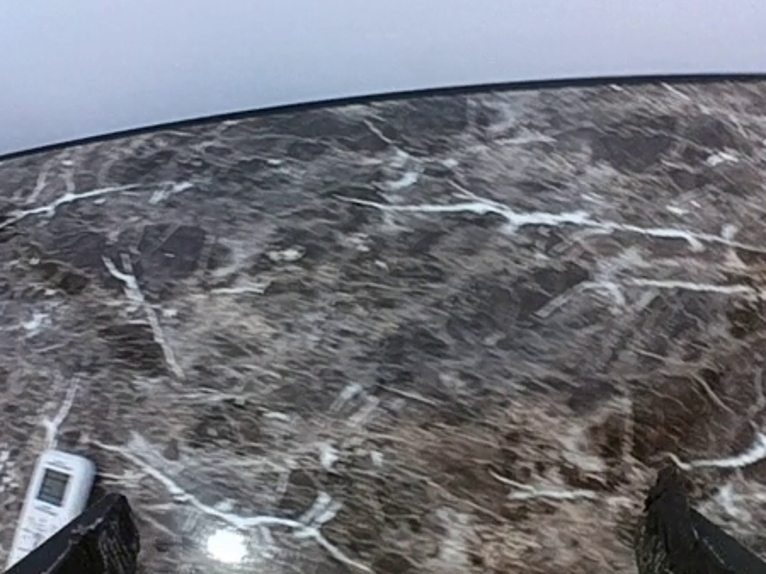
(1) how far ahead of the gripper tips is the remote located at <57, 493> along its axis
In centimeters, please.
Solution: Approx. 16.6 cm.
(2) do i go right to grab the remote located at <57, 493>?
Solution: no
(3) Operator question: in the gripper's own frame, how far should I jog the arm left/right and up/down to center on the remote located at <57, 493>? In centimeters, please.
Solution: Left by 23.1 cm, down by 22.0 cm.
